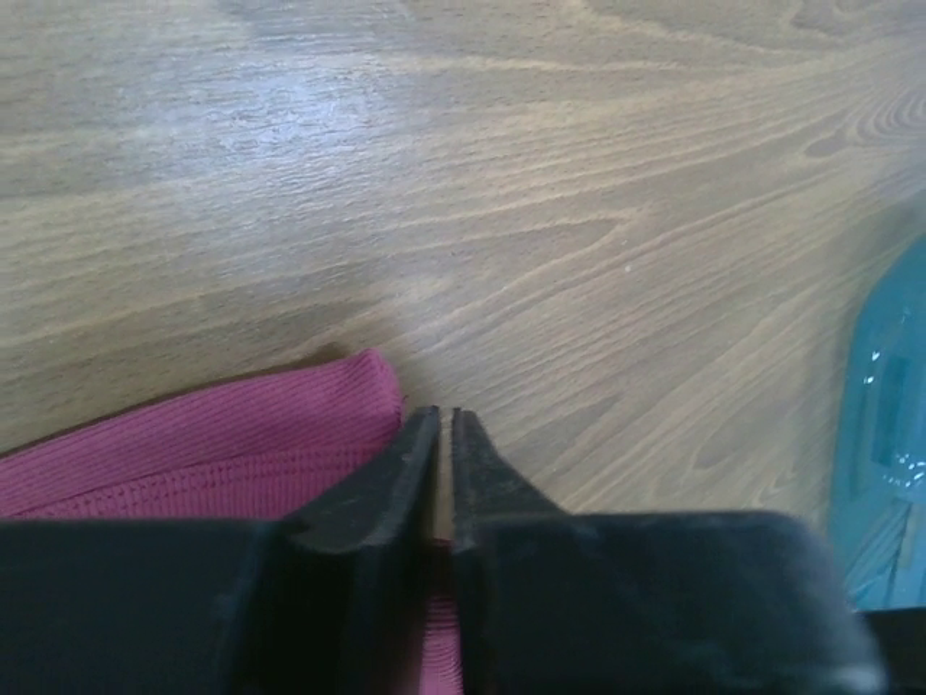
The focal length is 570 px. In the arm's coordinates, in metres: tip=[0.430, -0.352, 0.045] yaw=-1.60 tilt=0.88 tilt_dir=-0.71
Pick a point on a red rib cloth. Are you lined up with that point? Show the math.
Red rib cloth: pixel (252, 448)
Where the gripper would land if it went straight down: (397, 394)
Offset right in the image ≈ -0.045 m
Offset up in the image ≈ -0.002 m
Image right, in the arm's axes = (cos(yaw), sin(yaw)) = (cos(-1.60), sin(-1.60)) = (-0.029, -1.000)
Image up, in the arm's axes = (-sin(yaw), cos(yaw)) = (1.000, -0.029)
Move = offset right * image right + offset up * image up = -0.045 * (-0.029, -1.000) + (-0.002) * (1.000, -0.029) = (-0.001, 0.045) m
Target = tip + move = (0.430, -0.352) + (-0.001, 0.045) = (0.429, -0.307) m
Length of the move = sqrt((-0.001)^2 + 0.045^2) = 0.045 m
Lined up (within 0.02 m)? 0.045 >= 0.02, so no
